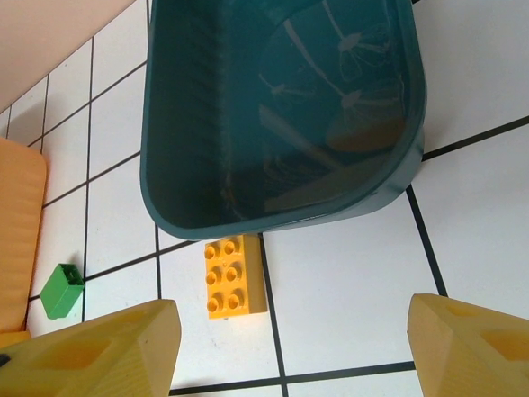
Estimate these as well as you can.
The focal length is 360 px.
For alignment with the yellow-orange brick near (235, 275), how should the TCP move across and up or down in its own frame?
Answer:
left: 3.2 centimeters, down: 7.2 centimeters
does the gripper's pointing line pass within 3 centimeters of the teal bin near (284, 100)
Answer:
yep
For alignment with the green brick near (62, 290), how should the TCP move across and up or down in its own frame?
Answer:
left: 20.2 centimeters, down: 15.4 centimeters
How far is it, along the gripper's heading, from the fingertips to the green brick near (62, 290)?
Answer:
around 17.2 centimeters
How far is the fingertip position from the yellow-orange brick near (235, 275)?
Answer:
around 12.7 centimeters
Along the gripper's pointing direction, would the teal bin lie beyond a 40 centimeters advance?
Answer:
nope
